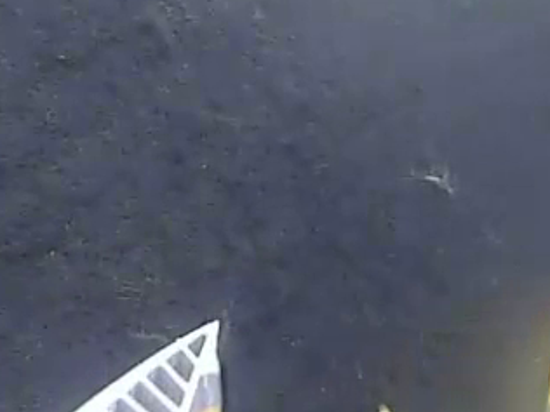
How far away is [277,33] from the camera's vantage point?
300 millimetres

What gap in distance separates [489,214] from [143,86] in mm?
137

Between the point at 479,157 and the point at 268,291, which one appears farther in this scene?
the point at 479,157

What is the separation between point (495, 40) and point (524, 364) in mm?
165

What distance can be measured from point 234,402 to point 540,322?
12.7 centimetres

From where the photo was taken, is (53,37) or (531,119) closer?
(53,37)

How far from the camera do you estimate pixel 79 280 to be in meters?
0.212

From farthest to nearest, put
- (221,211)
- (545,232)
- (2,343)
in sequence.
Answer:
(545,232) → (221,211) → (2,343)

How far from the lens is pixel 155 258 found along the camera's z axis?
8.88 inches

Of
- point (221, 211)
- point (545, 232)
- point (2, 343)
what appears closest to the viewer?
point (2, 343)

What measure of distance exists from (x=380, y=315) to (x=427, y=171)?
7.1cm

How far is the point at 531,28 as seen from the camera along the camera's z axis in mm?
385

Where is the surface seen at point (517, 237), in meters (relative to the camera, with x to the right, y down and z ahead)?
(0.093, 0.012, 0.300)

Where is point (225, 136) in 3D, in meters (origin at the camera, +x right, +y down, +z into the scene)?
(-0.016, -0.023, 0.261)

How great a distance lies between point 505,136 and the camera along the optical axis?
32.9cm

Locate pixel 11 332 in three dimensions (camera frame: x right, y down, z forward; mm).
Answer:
(-64, 31, 197)

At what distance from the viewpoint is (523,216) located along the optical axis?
0.308 metres

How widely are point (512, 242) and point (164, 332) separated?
0.482ft

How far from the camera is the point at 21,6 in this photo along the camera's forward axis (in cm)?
25.4

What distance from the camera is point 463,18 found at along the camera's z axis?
1.193ft

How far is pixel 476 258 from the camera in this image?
11.15 inches

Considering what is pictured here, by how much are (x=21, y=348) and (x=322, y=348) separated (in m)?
0.085
